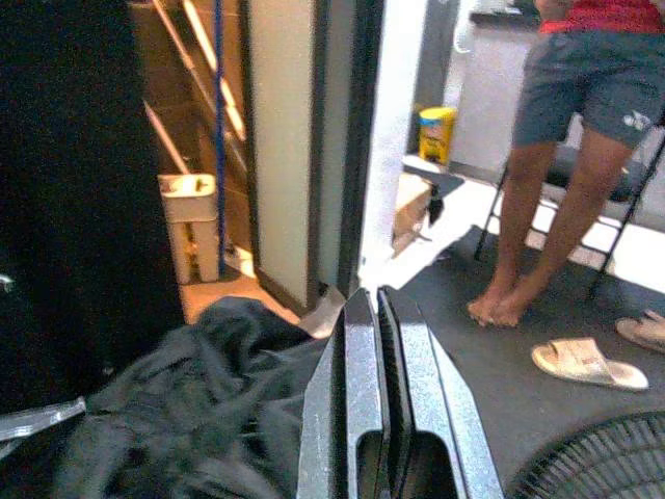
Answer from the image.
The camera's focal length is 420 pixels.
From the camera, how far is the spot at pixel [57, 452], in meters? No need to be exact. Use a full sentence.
The camera sees the spot at pixel [57, 452] at a depth of 0.34 m.
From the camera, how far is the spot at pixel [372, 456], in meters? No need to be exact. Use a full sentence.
The camera sees the spot at pixel [372, 456] at a depth of 0.07 m.
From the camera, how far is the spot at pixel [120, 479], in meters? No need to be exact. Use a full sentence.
The camera sees the spot at pixel [120, 479] at a depth of 0.28 m.
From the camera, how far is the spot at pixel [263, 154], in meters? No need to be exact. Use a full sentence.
The camera sees the spot at pixel [263, 154] at a depth of 1.12 m.
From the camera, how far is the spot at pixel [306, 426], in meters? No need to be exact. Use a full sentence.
The camera sees the spot at pixel [306, 426] at a depth of 0.07 m.
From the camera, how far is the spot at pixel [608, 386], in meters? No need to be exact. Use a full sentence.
The camera sees the spot at pixel [608, 386] at a depth of 1.07 m.
